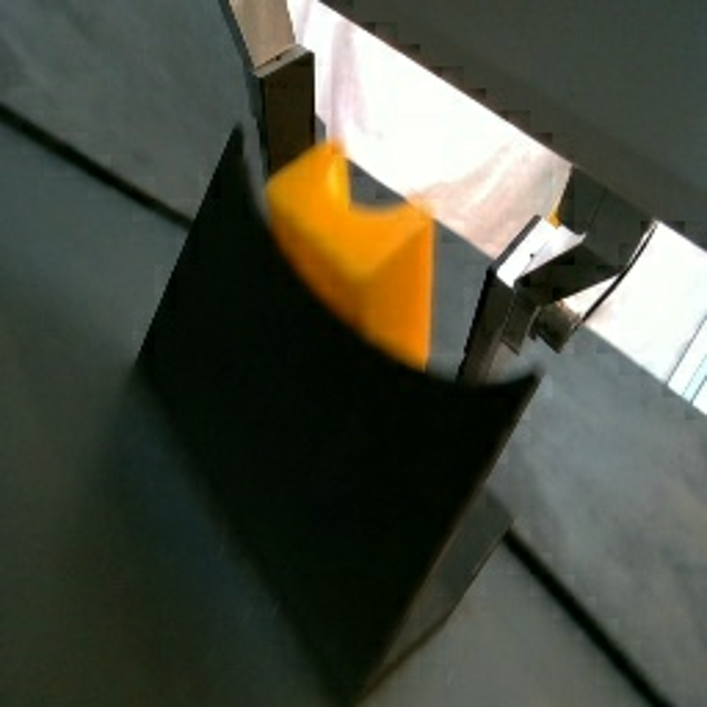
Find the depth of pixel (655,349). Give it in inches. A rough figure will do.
18 inches
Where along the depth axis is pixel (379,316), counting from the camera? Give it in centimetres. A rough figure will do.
12 centimetres
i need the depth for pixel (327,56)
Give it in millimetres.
723 millimetres
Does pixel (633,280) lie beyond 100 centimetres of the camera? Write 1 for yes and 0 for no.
0
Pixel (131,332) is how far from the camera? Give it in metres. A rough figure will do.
0.18 metres
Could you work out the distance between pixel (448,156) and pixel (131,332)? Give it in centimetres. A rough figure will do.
52 centimetres
